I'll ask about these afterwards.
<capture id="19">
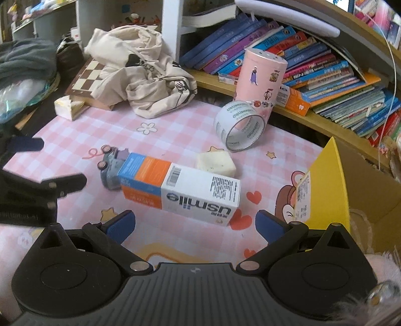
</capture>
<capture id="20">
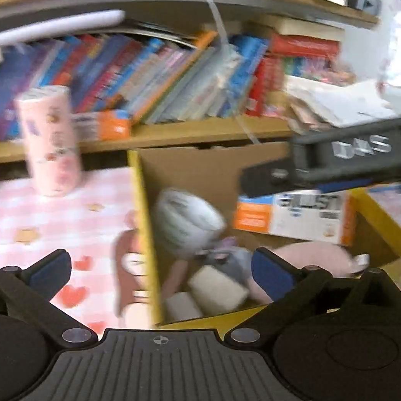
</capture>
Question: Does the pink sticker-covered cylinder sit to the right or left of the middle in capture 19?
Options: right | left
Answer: right

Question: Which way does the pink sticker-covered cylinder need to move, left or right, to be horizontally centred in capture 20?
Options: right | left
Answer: right

